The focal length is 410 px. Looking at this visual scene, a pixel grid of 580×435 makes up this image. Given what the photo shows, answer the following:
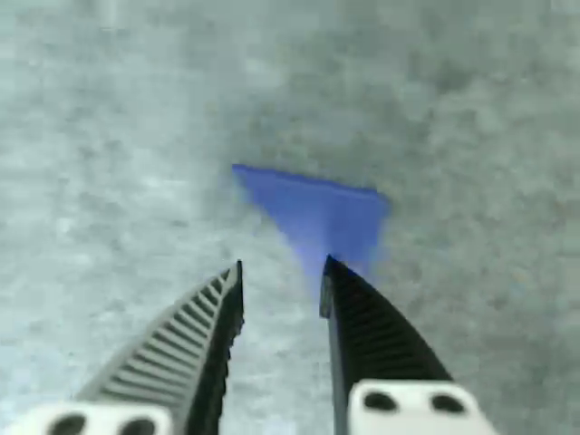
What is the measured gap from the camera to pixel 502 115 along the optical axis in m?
0.124

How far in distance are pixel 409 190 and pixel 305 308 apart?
55 millimetres

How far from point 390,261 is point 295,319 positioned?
40mm

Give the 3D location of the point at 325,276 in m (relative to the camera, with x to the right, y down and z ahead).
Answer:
(0.011, 0.017, 0.123)

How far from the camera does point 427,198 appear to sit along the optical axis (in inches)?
5.25

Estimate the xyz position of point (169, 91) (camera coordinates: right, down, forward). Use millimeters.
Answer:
(-35, -37, 119)

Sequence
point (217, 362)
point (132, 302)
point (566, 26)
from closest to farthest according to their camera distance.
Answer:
point (217, 362) < point (566, 26) < point (132, 302)

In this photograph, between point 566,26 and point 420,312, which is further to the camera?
point 420,312

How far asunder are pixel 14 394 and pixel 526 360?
0.198 metres

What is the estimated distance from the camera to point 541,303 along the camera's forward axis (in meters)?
0.148

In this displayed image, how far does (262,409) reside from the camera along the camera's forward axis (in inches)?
6.39

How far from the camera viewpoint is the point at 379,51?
117 millimetres

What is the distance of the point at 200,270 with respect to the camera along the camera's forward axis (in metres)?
0.141

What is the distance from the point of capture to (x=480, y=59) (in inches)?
4.66

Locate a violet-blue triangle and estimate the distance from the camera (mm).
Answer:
(317, 213), 134 mm

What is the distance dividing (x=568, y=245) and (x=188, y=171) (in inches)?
5.11

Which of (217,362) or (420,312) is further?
(420,312)

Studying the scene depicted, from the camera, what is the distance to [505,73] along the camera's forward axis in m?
0.120
